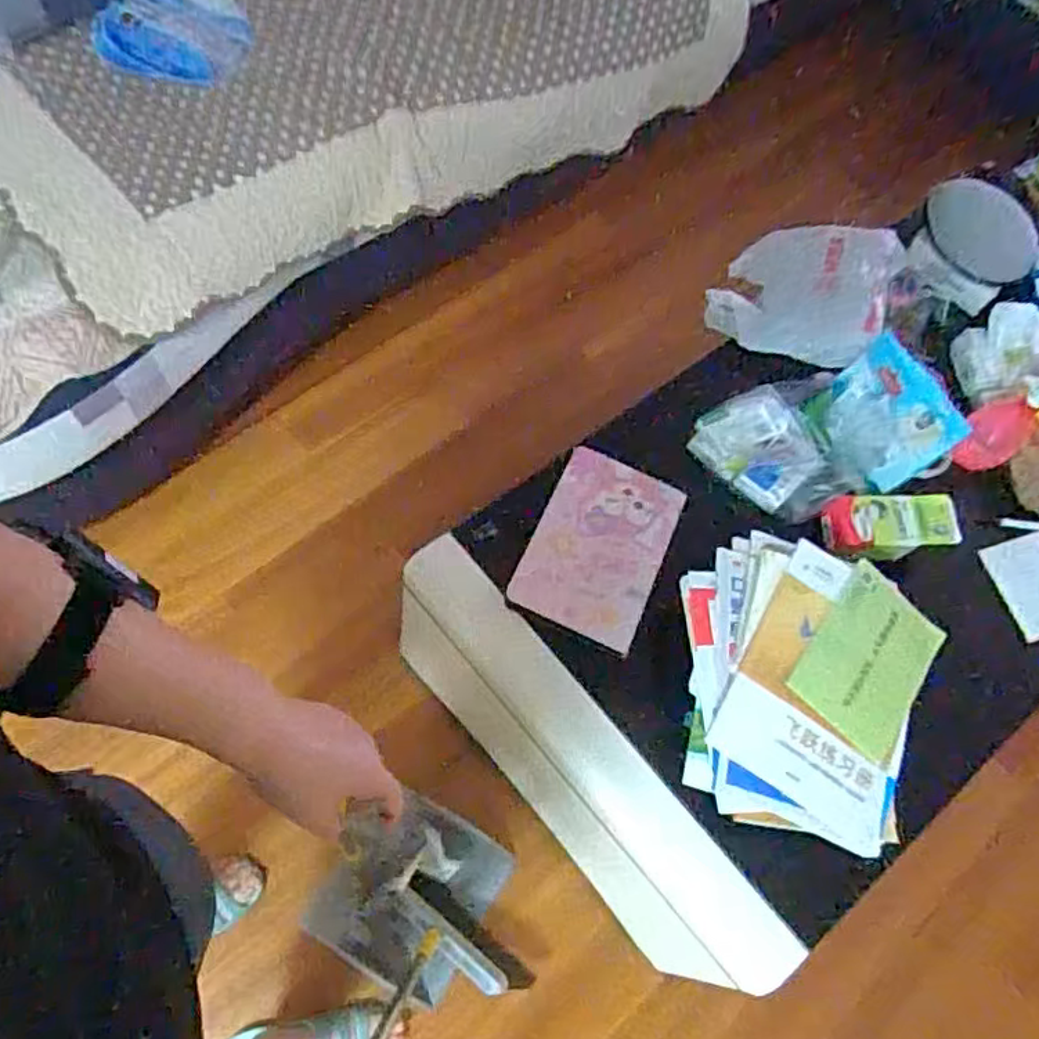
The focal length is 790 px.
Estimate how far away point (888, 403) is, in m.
1.02
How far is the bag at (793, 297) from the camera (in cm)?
121.5
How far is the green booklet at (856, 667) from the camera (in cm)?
93.0
